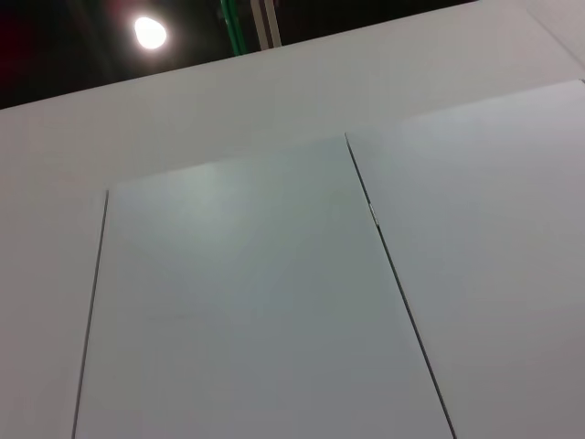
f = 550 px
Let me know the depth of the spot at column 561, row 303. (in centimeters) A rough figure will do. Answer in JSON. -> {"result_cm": 64}
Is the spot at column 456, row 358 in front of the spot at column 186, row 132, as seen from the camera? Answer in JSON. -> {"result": true}
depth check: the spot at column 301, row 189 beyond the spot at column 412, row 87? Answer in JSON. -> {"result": false}
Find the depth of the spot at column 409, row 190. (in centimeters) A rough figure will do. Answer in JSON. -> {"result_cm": 81}
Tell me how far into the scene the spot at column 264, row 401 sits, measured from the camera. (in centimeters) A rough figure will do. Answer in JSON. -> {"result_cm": 61}
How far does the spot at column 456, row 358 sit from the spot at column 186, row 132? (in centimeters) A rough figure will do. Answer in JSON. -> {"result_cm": 64}
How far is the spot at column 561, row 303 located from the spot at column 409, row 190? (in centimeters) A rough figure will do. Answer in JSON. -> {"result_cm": 26}
